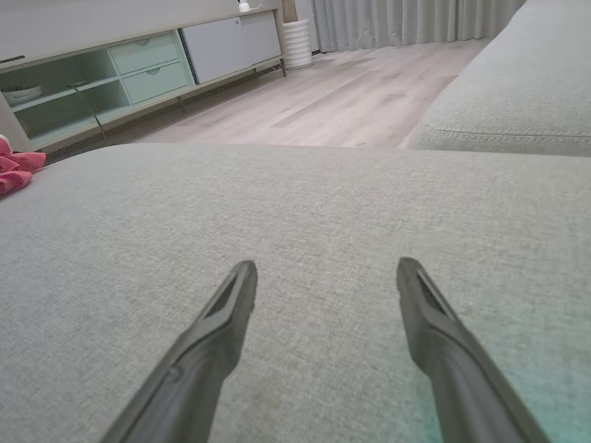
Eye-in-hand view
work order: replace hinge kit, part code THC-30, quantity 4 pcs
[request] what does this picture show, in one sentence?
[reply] it shows an open gripper over grey upholstery in a room with a long low cabinet and curtains in the background.
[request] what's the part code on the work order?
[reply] THC-30
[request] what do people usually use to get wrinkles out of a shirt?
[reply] an iron
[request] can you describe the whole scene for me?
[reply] two dark gripper fingers reach out over a grey fabric surface that looks like part of a sofa, with another grey cushioned piece at the right. behind it is a pale wood-look floor, a long low cabinet with mint green and light grey fronts, a white ribbed pot and grey curtains. something bright pinkish-red pokes in at the left edge.
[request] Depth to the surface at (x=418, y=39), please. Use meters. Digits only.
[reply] 3.20
